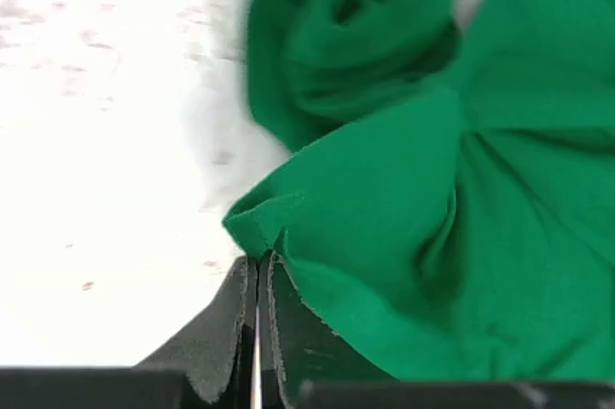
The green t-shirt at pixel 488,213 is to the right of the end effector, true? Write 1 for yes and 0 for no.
1

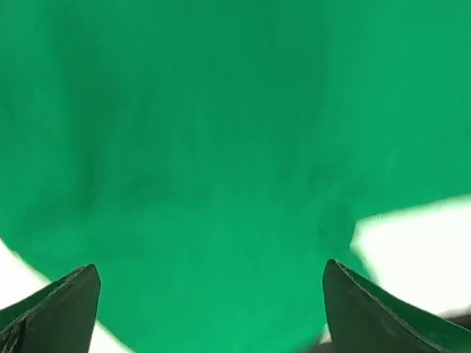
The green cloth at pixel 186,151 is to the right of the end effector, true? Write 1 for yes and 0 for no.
0

